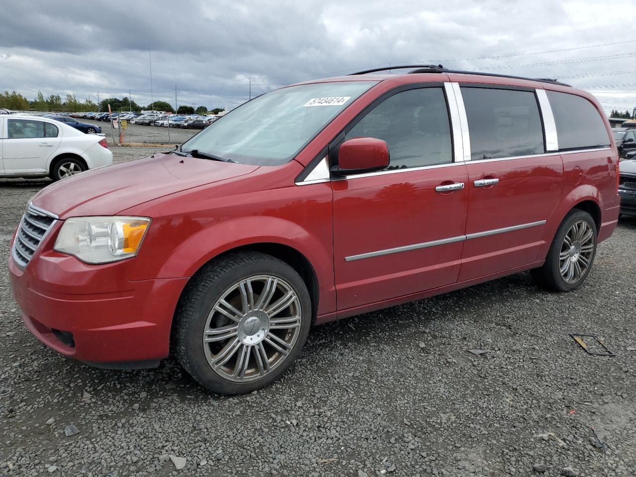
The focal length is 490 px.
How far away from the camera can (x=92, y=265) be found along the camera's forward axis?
226 centimetres

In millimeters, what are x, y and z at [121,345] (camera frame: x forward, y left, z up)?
(2365, 951, -518)

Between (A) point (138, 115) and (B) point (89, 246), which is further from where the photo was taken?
(A) point (138, 115)

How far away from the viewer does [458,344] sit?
340cm

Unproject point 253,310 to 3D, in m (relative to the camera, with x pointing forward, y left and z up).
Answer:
(2.63, 0.35, -0.39)

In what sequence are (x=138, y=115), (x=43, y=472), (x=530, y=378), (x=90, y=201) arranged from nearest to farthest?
(x=43, y=472) → (x=90, y=201) → (x=530, y=378) → (x=138, y=115)

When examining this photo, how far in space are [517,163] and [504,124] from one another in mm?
312

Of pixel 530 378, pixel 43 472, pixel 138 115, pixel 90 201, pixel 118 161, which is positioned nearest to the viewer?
pixel 43 472

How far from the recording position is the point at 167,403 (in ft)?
8.54

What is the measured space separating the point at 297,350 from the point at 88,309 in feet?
3.80

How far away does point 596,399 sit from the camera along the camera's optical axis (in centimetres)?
278

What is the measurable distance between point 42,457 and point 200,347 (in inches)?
32.3

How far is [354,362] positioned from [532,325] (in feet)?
5.19

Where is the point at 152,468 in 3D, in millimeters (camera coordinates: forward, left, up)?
(2135, 721, -1006)

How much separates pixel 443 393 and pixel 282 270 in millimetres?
1158

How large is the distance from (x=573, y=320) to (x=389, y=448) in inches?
92.9

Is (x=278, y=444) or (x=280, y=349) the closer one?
(x=278, y=444)

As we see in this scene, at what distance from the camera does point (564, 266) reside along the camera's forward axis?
4.38m

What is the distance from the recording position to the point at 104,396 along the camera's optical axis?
8.69ft

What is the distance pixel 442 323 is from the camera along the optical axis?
3.73 meters

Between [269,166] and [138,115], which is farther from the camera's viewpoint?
[138,115]

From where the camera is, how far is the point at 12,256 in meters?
2.73

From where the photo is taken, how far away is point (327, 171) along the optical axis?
2.81 metres
